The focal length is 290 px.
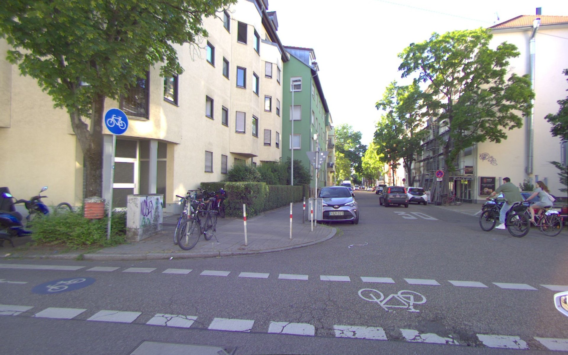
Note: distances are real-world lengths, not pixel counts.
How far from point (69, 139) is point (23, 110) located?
6.51 ft

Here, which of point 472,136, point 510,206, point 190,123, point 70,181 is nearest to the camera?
point 510,206

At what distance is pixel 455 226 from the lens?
1074cm

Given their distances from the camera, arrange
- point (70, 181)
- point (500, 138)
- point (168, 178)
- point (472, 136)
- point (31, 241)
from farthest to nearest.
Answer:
point (500, 138)
point (472, 136)
point (168, 178)
point (70, 181)
point (31, 241)

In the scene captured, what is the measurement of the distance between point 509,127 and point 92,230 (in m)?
30.3

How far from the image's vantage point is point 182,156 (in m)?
12.8

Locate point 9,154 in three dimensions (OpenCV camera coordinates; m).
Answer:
(-9.84, -0.86, 10.34)

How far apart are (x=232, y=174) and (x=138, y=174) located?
5060 millimetres

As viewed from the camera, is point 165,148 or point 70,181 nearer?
point 70,181

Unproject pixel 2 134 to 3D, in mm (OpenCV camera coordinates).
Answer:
(-10102, -1543, 10378)

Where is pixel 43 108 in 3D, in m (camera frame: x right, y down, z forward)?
(-8.55, -2.42, 10.25)

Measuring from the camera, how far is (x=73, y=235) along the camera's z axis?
6.38 meters

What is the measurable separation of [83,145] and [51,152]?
4.69 meters

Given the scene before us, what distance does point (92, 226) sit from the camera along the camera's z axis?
6.37m

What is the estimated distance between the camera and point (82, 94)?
6.63 meters

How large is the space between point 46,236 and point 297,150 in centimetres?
2535

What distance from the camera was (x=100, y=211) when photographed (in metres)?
7.07

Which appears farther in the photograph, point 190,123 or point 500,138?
point 500,138

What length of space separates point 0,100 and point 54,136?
7.72ft

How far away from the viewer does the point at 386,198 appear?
2070 centimetres

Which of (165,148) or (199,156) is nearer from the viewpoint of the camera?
(165,148)

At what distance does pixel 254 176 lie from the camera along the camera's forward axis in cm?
1688

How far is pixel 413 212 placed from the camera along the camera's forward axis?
15610mm
